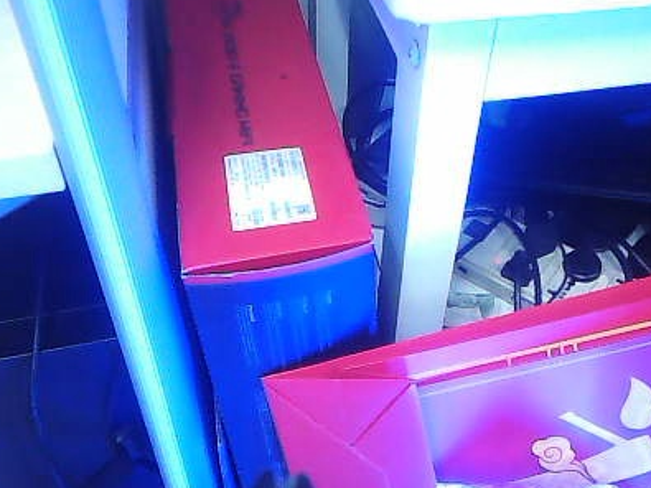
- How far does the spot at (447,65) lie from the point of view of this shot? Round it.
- ~15 in
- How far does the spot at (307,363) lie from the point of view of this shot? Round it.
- ~18 in
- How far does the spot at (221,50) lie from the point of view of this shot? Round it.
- ~22 in
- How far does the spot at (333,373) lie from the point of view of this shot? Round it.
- ~17 in
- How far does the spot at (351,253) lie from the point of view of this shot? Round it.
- ~16 in
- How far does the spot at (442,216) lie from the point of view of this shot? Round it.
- ~18 in
